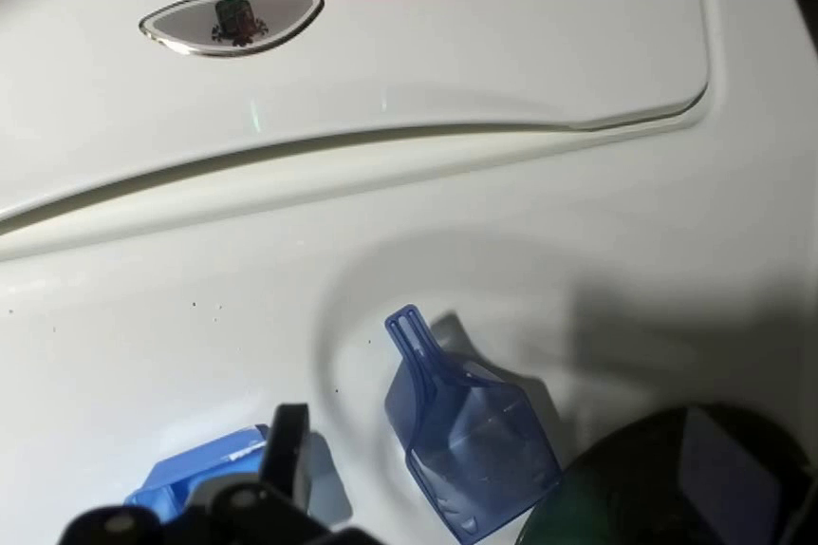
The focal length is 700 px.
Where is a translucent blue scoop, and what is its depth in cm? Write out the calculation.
Pixel: (463, 419)
Edges: (403, 447), (507, 383)
Size in pixels = sqrt((507 - 403)^2 + (447 - 383)^2) = 122 px
True size: about 5.8 cm
Distance from the camera = focal length * true size / size in pixels = 700 * 5.8 / 122 = 33.3 cm
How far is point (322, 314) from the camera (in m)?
0.36
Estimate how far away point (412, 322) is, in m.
0.30
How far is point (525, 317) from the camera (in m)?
0.39
